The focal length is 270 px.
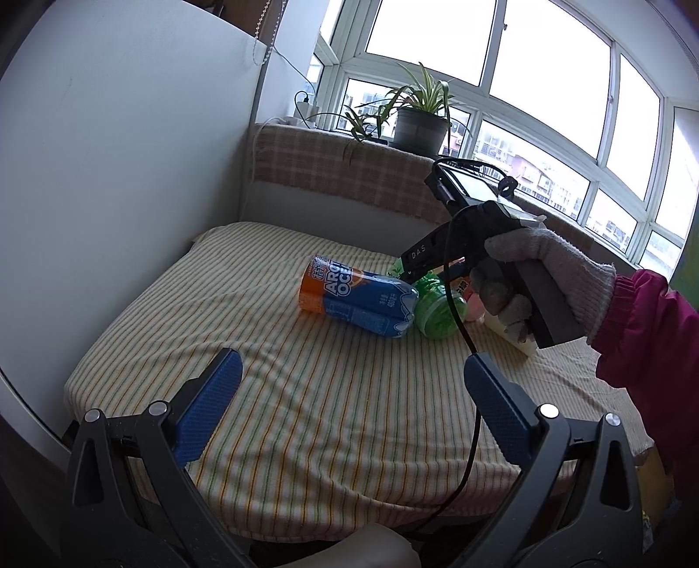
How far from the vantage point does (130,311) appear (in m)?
0.23

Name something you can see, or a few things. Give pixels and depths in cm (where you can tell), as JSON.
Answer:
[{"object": "white panel", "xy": [109, 174]}, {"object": "cloth", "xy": [306, 415], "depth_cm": 19.3}, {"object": "green bottle", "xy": [432, 314], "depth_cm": 29.3}, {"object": "potted plant", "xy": [420, 126], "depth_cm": 56.4}]

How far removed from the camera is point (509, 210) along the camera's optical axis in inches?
7.38

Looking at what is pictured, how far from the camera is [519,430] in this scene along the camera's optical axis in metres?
0.06

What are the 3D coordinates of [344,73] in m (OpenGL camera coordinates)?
(-0.030, 0.958, -1.002)

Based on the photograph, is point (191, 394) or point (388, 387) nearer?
point (191, 394)

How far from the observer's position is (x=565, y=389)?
269 millimetres

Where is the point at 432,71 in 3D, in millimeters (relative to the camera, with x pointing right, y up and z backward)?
(393, 990, -967)

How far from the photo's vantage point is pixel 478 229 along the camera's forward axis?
0.663 feet

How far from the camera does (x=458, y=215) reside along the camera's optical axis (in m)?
0.22

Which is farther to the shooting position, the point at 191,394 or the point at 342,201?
the point at 342,201

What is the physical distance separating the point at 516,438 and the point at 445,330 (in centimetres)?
25.5

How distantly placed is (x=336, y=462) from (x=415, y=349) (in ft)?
0.54

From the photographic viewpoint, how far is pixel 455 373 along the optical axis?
0.27 metres

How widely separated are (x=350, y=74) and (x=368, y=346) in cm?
126.3

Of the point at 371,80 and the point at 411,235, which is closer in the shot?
the point at 411,235

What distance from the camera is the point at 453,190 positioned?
0.762ft

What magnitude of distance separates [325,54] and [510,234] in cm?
110.1
